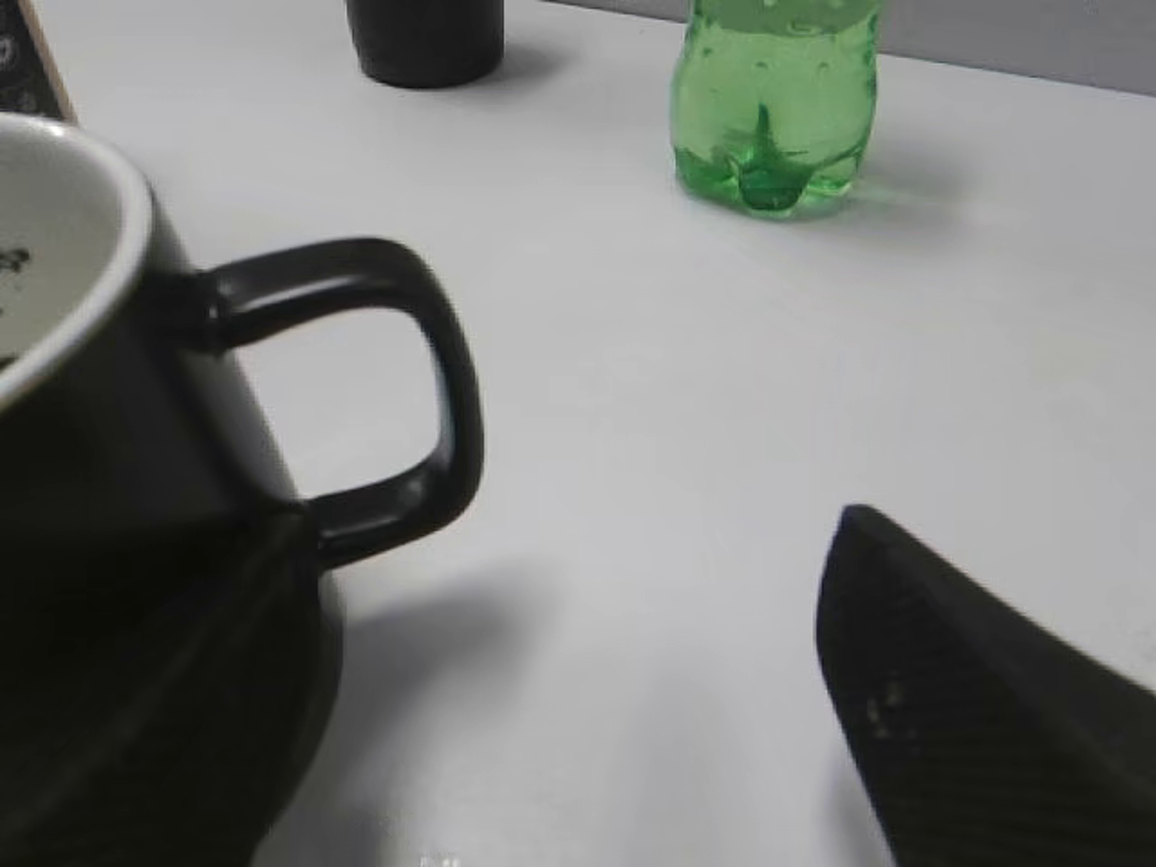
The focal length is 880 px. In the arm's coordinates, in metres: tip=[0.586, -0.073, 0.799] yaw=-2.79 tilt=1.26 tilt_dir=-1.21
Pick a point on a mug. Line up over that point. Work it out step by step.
Mug: at (127, 598)
Spot straight below the gripper: (579, 731)
Offset right in the picture ≈ -0.048 m
Offset up in the picture ≈ -0.014 m, after correcting for the viewing angle (in raw pixels, the point is above the landing spot)
Picture right, in the arm's axes = (cos(yaw), sin(yaw)) = (cos(-2.79), sin(-2.79)) = (-0.939, -0.344)
Picture up, in the arm's axes = (-sin(yaw), cos(yaw)) = (0.344, -0.939)
Move = offset right * picture right + offset up * picture up = -0.048 * (-0.939, -0.344) + (-0.014) * (0.344, -0.939) = (0.040, 0.030) m
Target = tip + move = (0.586, -0.073) + (0.040, 0.030) = (0.626, -0.043) m
Length of the move = sqrt(0.040^2 + 0.030^2) = 0.050 m
Lined up before moving (within 0.02 m)? 0.050 >= 0.02, so no
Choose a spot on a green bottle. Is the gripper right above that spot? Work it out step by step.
Green bottle: at (777, 109)
Spot straight below the gripper: (579, 731)
Offset right in the picture ≈ 0.061 m
Offset up in the picture ≈ 0.166 m
Picture right, in the arm's axes = (cos(yaw), sin(yaw)) = (cos(-2.79), sin(-2.79)) = (-0.939, -0.344)
Picture up, in the arm's axes = (-sin(yaw), cos(yaw)) = (0.344, -0.939)
Move = offset right * picture right + offset up * picture up = 0.061 * (-0.939, -0.344) + 0.166 * (0.344, -0.939) = (0.000, -0.177) m
Target = tip + move = (0.586, -0.073) + (0.000, -0.177) = (0.586, -0.250) m
Length of the move = sqrt(0.000^2 + (-0.177)^2) = 0.177 m
Lined up (within 0.02 m)? 0.177 >= 0.02, so no
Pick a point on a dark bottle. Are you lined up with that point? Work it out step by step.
Dark bottle: at (425, 37)
Spot straight below the gripper: (579, 731)
Offset right in the picture ≈ -0.051 m
Offset up in the picture ≈ 0.266 m
Picture right, in the arm's axes = (cos(yaw), sin(yaw)) = (cos(-2.79), sin(-2.79)) = (-0.939, -0.344)
Picture up, in the arm's axes = (-sin(yaw), cos(yaw)) = (0.344, -0.939)
Move = offset right * picture right + offset up * picture up = -0.051 * (-0.939, -0.344) + 0.266 * (0.344, -0.939) = (0.139, -0.232) m
Target = tip + move = (0.586, -0.073) + (0.139, -0.232) = (0.725, -0.305) m
Length of the move = sqrt(0.139^2 + (-0.232)^2) = 0.270 m
Lined up (within 0.02 m)? 0.270 >= 0.02, so no
